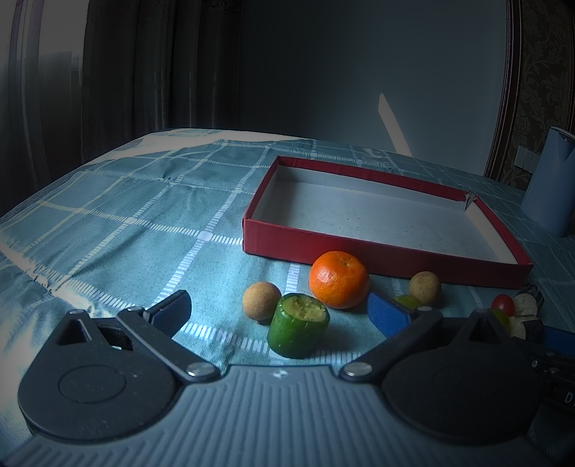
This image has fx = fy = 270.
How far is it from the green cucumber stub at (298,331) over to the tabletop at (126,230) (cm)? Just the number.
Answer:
19.5
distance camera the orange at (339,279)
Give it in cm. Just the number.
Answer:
17.0
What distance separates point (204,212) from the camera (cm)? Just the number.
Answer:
27.9
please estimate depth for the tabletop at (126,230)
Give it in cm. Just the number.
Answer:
23.3
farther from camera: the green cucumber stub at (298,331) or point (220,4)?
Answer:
point (220,4)
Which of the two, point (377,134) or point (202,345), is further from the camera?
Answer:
point (377,134)
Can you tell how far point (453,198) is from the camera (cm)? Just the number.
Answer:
34.5
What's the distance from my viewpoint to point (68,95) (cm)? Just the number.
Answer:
51.7
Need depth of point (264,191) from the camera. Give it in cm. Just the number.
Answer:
28.8
